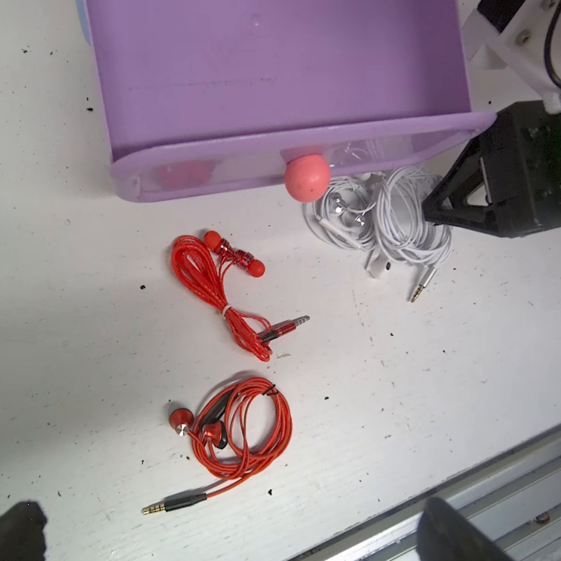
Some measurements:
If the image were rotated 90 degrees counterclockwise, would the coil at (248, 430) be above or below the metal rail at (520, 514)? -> Below.
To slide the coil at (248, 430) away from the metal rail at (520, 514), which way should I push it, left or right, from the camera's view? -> Left.
